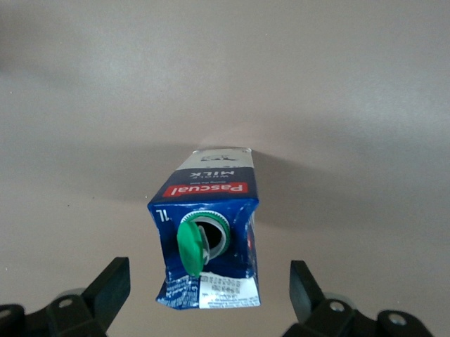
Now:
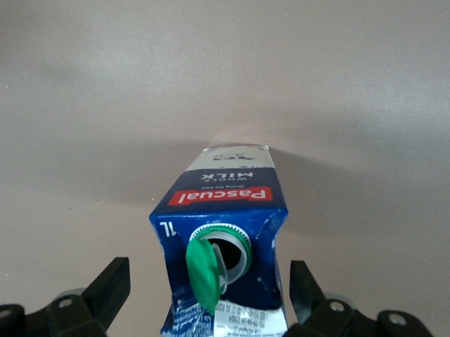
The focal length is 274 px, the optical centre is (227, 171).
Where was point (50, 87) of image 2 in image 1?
[52, 93]
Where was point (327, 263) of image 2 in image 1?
[304, 255]
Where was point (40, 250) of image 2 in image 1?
[38, 245]
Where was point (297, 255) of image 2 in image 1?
[277, 247]
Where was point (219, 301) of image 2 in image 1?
[204, 273]
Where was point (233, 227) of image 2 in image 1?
[215, 213]
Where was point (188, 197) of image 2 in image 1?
[179, 190]
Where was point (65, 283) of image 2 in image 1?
[62, 277]
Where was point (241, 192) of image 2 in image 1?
[223, 186]
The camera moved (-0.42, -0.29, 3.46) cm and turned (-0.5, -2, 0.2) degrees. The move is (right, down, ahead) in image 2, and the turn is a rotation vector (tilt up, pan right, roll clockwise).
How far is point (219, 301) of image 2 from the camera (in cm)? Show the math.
In image 1: (204, 273)
Lens distortion: small
Corrected for the turn = (204, 273) rotated by (0.5, 2, -0.2) degrees = (214, 270)
Parallax in y = 270 - 301 = -31 px
Pixels from centre = 270 - 171 = 99 px
Depth = (focal length * move down - pixels from centre * move ahead) / parallax = (274 * (-0.29) - 99 * 3.46) / (-31) = (-79.46 - 342.54) / (-31) = -422 / (-31) = 13.6 cm
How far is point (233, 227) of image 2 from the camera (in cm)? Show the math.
In image 1: (215, 213)
Lens distortion: small
Corrected for the turn = (215, 213) rotated by (0.5, 2, -0.2) degrees = (225, 211)
Parallax in y = 211 - 227 = -16 px
Pixels from centre = 211 - 171 = 40 px
Depth = (focal length * move down - pixels from centre * move ahead) / parallax = (274 * (-0.29) - 40 * 3.46) / (-16) = (-79.46 - 138.4) / (-16) = -217.86 / (-16) = 13.6 cm
